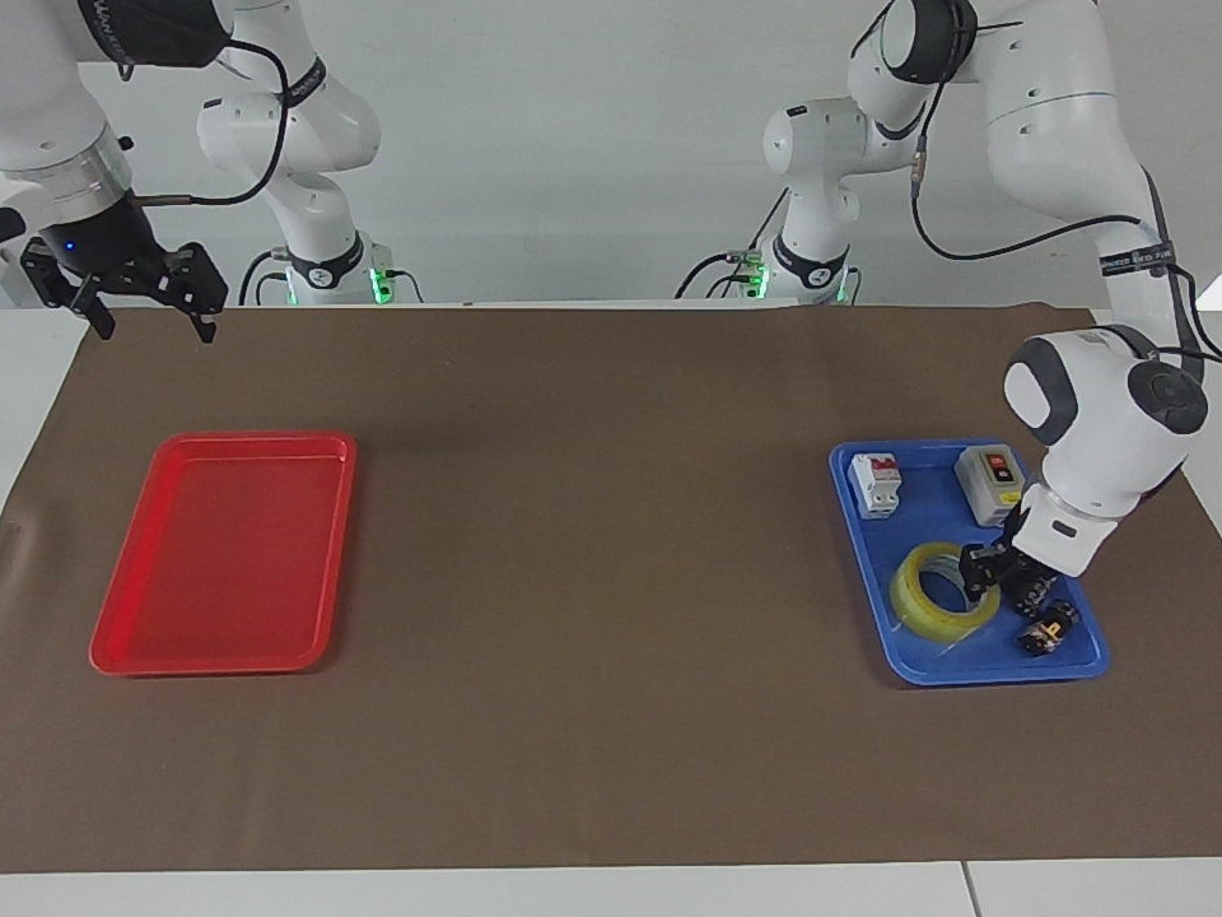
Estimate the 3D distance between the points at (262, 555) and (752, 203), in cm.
139.0
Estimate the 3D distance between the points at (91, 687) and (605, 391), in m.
0.739
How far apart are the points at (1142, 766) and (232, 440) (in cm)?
115.9
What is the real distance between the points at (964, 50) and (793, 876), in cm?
84.4
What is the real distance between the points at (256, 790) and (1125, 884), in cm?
89.3
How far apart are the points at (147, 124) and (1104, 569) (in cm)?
187.0
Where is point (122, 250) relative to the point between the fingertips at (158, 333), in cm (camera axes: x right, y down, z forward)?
3.8, -4.4, -12.2
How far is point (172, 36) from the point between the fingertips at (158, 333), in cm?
28.1
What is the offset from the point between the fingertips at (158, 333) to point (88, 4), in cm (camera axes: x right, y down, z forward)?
6.7, -18.0, -21.2
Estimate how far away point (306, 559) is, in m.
0.975
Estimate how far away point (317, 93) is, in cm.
105.4
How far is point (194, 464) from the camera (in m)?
1.049
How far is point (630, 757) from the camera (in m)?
0.847
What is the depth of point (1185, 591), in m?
0.980
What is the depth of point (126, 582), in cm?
93.2
